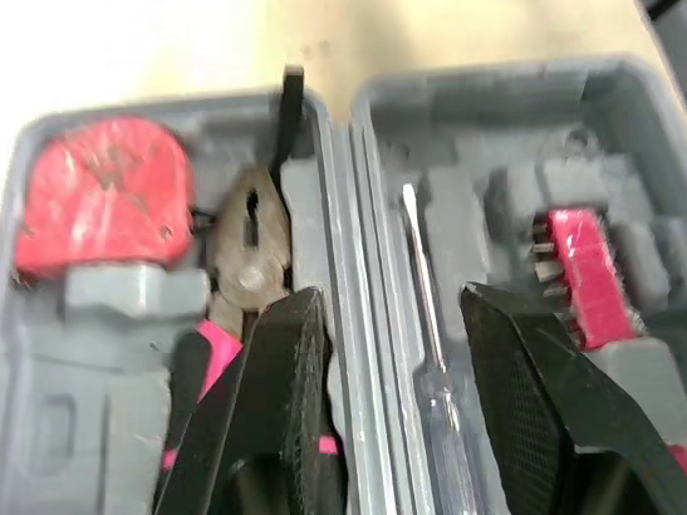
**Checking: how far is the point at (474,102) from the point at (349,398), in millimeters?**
about 124 millimeters

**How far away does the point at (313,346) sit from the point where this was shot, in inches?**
about 3.3 inches

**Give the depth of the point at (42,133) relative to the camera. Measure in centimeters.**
about 18.9 centimeters

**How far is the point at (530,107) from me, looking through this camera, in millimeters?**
about 194 millimeters

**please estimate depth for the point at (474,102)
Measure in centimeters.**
about 19.4 centimeters

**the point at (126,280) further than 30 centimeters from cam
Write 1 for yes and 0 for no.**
0

